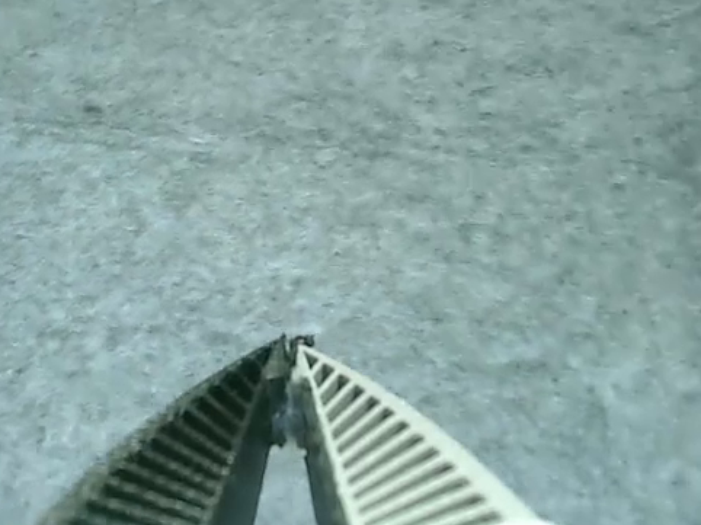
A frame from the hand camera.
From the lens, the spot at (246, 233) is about 185 mm away.
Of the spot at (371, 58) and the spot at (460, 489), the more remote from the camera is the spot at (371, 58).
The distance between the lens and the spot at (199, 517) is 83 mm.
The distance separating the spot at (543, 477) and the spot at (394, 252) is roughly 66 mm.
